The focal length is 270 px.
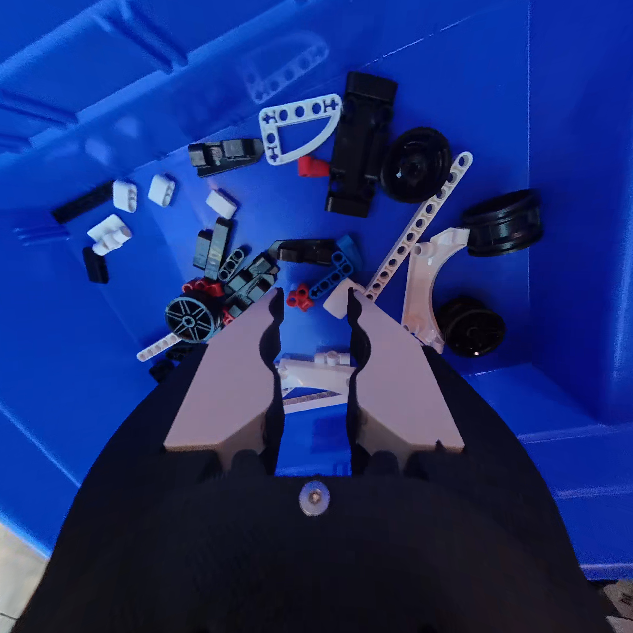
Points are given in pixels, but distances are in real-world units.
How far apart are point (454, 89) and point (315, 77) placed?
63 mm

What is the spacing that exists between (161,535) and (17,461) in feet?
0.50

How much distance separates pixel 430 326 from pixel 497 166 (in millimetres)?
90

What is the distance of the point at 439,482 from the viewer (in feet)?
0.18

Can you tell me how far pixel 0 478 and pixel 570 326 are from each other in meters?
0.28

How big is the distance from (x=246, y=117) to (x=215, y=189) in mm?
39

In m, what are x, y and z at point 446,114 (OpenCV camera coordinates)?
(0.061, -0.095, 0.125)

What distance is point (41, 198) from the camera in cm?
14.5

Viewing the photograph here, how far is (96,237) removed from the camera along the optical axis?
164 millimetres

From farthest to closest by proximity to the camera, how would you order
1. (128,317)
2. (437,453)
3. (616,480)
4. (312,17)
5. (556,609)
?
1. (128,317)
2. (616,480)
3. (312,17)
4. (437,453)
5. (556,609)

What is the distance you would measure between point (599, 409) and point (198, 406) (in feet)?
0.60

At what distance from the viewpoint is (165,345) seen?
7.40 inches

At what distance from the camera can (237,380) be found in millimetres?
80

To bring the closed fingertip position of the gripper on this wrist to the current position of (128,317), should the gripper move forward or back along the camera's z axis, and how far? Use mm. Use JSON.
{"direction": "forward", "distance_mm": 38}

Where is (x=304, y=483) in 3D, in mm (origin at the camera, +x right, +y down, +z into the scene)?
(-2, 33, 52)

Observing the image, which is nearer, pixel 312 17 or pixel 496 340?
pixel 312 17

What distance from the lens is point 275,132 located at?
133mm

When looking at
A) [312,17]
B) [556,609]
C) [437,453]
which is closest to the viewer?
[556,609]

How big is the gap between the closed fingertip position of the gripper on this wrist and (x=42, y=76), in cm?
12.3

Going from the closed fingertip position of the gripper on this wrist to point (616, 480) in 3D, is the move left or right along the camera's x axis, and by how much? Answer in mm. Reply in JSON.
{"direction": "right", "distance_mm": 129}

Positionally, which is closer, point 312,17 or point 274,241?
point 312,17

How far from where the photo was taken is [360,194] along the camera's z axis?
5.37 inches

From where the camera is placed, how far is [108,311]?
0.19m

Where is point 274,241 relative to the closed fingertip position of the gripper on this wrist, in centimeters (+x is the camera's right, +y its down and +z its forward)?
(-2.5, -3.1, 0.6)

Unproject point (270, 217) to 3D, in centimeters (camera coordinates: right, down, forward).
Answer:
(-2.7, -5.7, 15.3)

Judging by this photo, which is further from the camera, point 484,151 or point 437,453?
point 484,151

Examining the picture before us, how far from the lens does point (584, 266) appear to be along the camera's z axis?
112 millimetres
